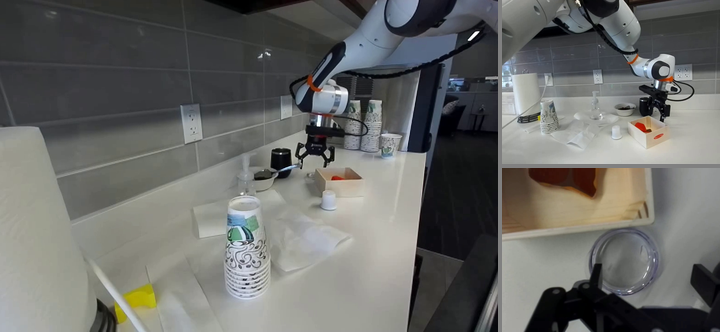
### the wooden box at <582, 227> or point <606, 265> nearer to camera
wooden box at <582, 227>

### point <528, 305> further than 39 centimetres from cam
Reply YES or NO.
NO

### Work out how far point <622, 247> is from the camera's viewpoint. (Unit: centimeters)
18.8

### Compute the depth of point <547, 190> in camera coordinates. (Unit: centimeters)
16.7

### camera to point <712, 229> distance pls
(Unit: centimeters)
19.5

